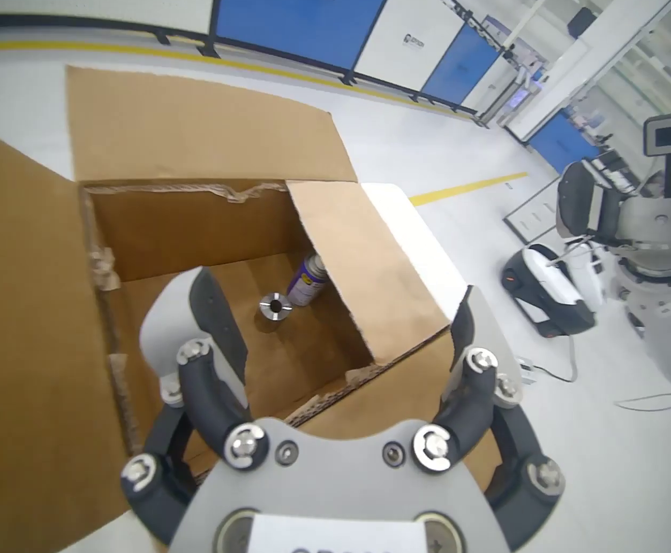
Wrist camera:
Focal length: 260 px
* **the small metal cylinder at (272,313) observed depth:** 13.0 in
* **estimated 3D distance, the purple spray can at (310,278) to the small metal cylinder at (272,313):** 2.6 in
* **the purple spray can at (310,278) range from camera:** 13.5 in
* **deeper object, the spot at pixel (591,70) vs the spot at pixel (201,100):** the spot at pixel (591,70)
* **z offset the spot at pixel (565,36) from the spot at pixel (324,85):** 45.6 in
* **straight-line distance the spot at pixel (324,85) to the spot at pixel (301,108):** 92.6 in
